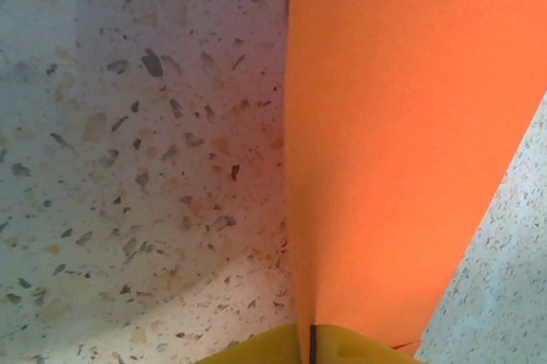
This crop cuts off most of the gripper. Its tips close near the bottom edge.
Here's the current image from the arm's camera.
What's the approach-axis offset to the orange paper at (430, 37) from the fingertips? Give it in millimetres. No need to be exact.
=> 56 millimetres
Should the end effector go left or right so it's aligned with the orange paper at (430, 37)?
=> Right
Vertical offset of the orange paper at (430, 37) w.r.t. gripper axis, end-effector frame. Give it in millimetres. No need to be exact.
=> Up: 50 millimetres
